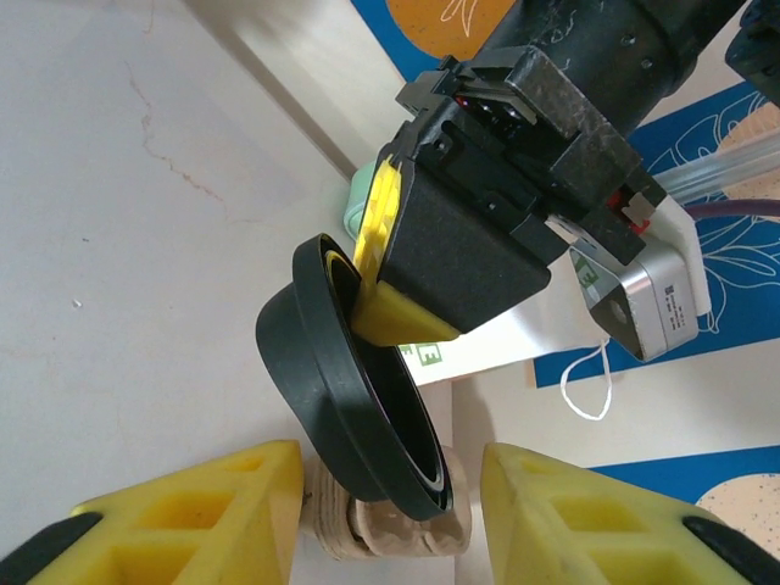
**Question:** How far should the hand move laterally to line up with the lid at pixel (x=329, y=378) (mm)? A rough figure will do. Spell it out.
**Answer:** left: fifteen millimetres

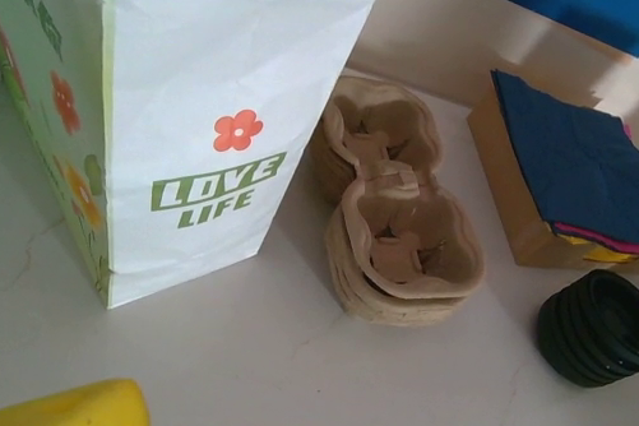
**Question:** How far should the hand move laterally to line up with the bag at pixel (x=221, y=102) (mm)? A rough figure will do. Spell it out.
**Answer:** left: seventy-five millimetres

